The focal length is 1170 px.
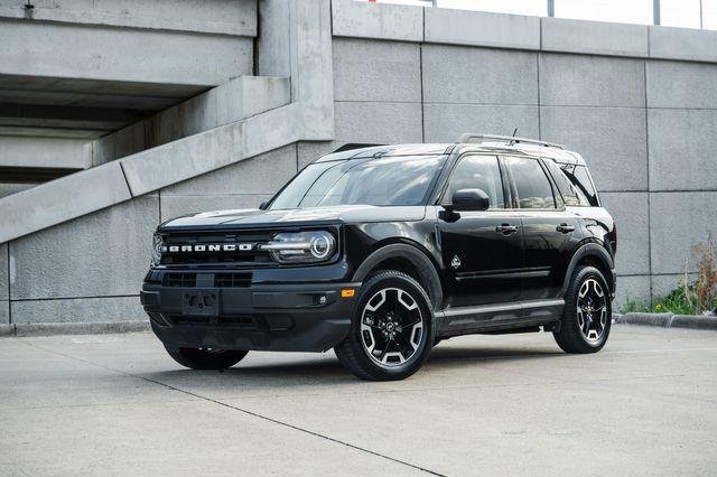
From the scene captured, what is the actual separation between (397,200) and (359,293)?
1.11m

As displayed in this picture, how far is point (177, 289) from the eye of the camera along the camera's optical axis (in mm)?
8516

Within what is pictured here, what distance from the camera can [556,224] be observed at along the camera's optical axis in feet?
33.2

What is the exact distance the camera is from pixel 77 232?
15.4 meters

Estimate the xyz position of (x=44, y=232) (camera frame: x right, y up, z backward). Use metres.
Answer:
(-4.09, 0.08, -15.21)

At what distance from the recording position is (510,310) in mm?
9438

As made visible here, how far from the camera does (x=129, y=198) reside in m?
15.8

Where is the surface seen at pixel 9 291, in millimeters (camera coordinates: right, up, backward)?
(-4467, -681, -14945)

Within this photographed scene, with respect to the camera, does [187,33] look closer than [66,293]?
No

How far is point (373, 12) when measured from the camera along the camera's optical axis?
17.8 metres

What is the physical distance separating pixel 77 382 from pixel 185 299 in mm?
1019

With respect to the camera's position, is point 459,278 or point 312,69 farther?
point 312,69

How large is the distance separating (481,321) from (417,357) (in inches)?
38.5

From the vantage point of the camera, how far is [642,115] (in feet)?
65.4

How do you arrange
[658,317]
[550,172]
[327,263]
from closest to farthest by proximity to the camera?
[327,263]
[550,172]
[658,317]

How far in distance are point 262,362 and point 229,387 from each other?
2095mm

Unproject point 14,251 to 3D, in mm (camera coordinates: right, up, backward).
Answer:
(-4428, -166, -15008)

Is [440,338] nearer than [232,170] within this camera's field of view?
Yes

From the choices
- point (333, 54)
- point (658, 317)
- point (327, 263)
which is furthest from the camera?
point (333, 54)

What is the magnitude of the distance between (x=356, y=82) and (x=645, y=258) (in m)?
5.89

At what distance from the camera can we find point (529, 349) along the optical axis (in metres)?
11.2

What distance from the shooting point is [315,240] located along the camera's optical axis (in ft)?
26.5

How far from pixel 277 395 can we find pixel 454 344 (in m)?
4.66
